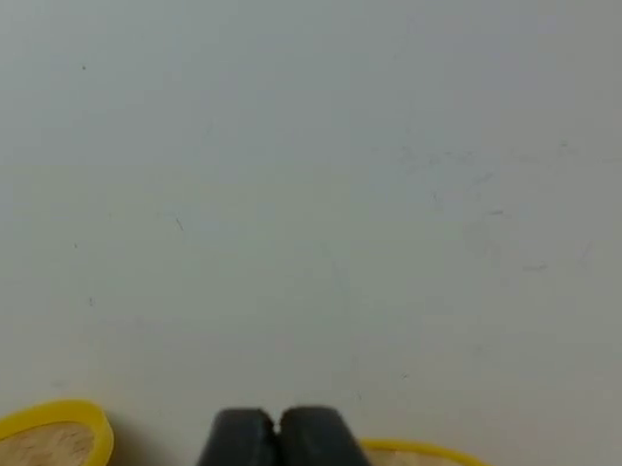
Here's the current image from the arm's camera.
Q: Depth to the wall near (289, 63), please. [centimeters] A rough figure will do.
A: 73
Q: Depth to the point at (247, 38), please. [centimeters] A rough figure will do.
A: 73
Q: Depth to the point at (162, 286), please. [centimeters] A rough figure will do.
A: 84
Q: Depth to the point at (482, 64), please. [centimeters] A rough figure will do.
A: 67
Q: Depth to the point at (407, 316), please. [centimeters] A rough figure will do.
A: 75
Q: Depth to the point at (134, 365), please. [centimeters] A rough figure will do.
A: 88
